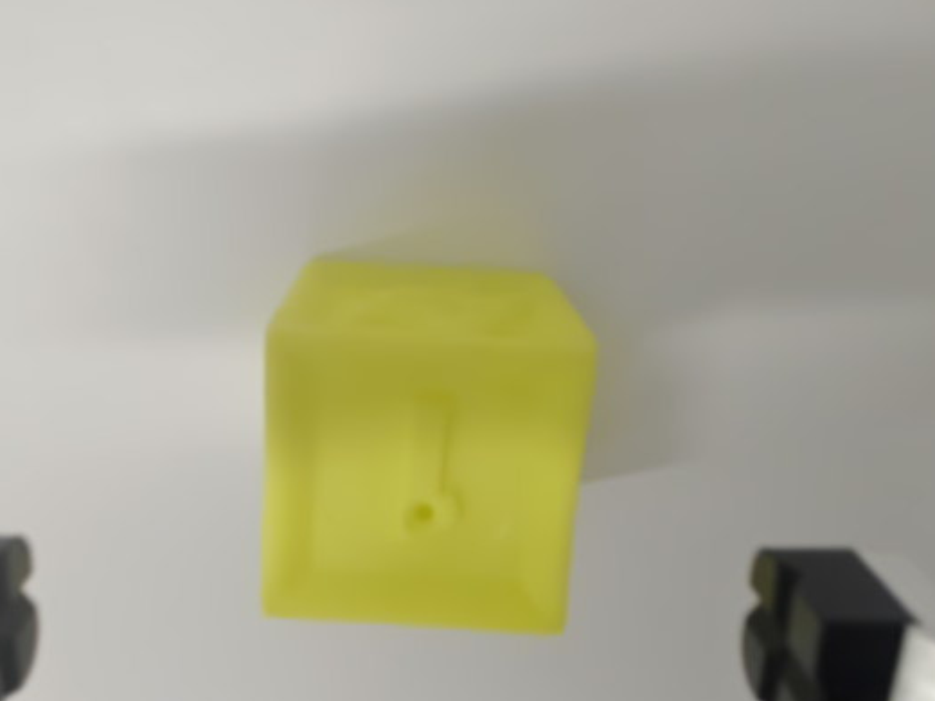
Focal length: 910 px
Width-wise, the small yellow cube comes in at 5.3 centimetres.
